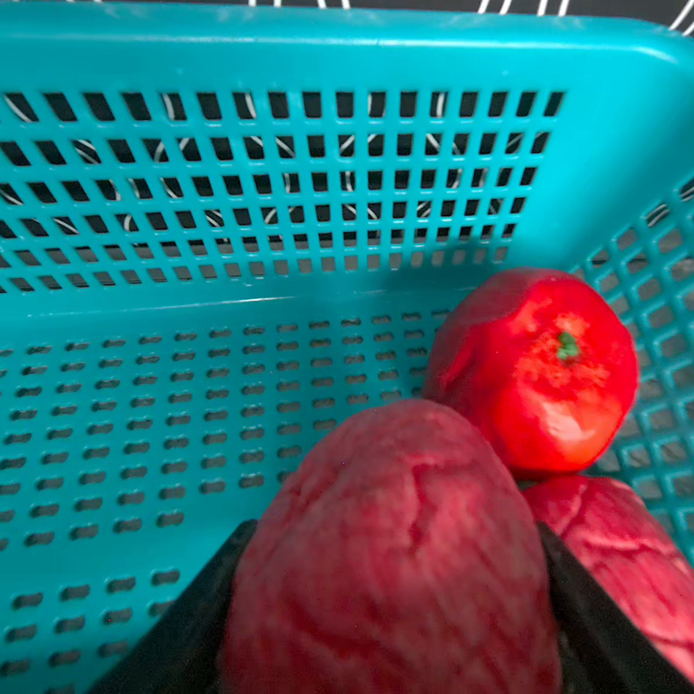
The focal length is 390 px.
[request] Suppose the picture is drawn on a screen starting at its bottom row. Which shows up first, the mottled apple located at (388,481) or the glossy red apple located at (535,371)? Format: JSON
[reply] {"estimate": "the mottled apple"}
[request] If the gripper were lined up over the glossy red apple located at (535,371) but meant to reach the mottled apple located at (388,481), which way should it shift in the image, right or left? Format: JSON
[reply] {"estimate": "left"}
[request] Is the statement 'the glossy red apple located at (535,371) is to the right of the gripper, as the camera sees it' true or false? Format: JSON
[reply] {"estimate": "true"}
